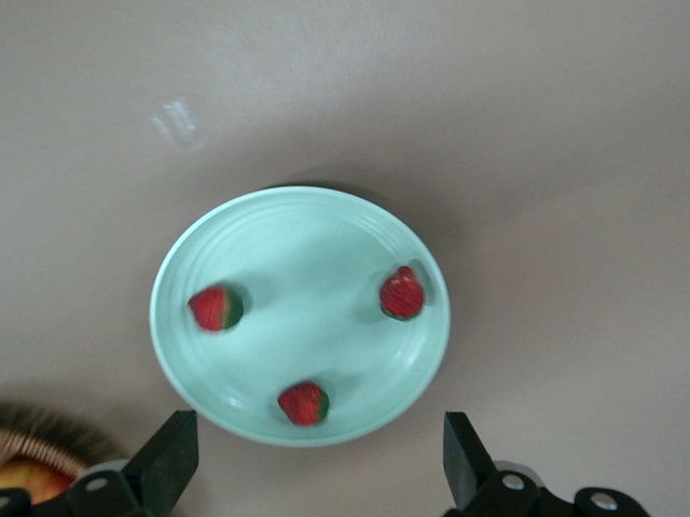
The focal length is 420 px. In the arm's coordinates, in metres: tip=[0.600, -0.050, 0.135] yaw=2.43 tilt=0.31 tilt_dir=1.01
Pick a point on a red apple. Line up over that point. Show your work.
Red apple: at (27, 476)
Spot straight below the gripper: (323, 276)
Error right in the image ~ -0.217 m
Error up in the image ~ -0.133 m
Image right, in the arm's axes = (cos(yaw), sin(yaw)) = (cos(2.43), sin(2.43)) = (-0.757, 0.653)
Image up, in the arm's axes = (-sin(yaw), cos(yaw)) = (-0.653, -0.757)
Move = error right * image right + error up * image up = -0.217 * (-0.757, 0.653) + (-0.133) * (-0.653, -0.757) = (0.251, -0.041) m
Goal = tip + move = (0.600, -0.050) + (0.251, -0.041) = (0.851, -0.091) m
Distance to move = sqrt(0.251**2 + (-0.041)**2) = 0.254 m
Lined up already (within 0.02 m)? 0.254 >= 0.02, so no
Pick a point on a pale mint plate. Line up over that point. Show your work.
Pale mint plate: at (307, 241)
Spot straight below the gripper: (323, 276)
Error right in the image ~ -0.009 m
Error up in the image ~ 0.025 m
Image right, in the arm's axes = (cos(yaw), sin(yaw)) = (cos(2.43), sin(2.43)) = (-0.757, 0.653)
Image up, in the arm's axes = (-sin(yaw), cos(yaw)) = (-0.653, -0.757)
Move = error right * image right + error up * image up = -0.009 * (-0.757, 0.653) + 0.025 * (-0.653, -0.757) = (-0.010, -0.025) m
Goal = tip + move = (0.600, -0.050) + (-0.010, -0.025) = (0.590, -0.075) m
Distance to move = sqrt((-0.010)**2 + (-0.025)**2) = 0.027 m
Lined up already (within 0.02 m)? 0.027 >= 0.02, so no
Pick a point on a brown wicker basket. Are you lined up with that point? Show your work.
Brown wicker basket: at (38, 443)
Spot straight below the gripper: (323, 276)
Error right in the image ~ -0.205 m
Error up in the image ~ -0.107 m
Image right, in the arm's axes = (cos(yaw), sin(yaw)) = (cos(2.43), sin(2.43)) = (-0.757, 0.653)
Image up, in the arm's axes = (-sin(yaw), cos(yaw)) = (-0.653, -0.757)
Move = error right * image right + error up * image up = -0.205 * (-0.757, 0.653) + (-0.107) * (-0.653, -0.757) = (0.225, -0.053) m
Goal = tip + move = (0.600, -0.050) + (0.225, -0.053) = (0.825, -0.103) m
Distance to move = sqrt(0.225**2 + (-0.053)**2) = 0.231 m
Lined up (within 0.02 m)? 0.231 >= 0.02, so no
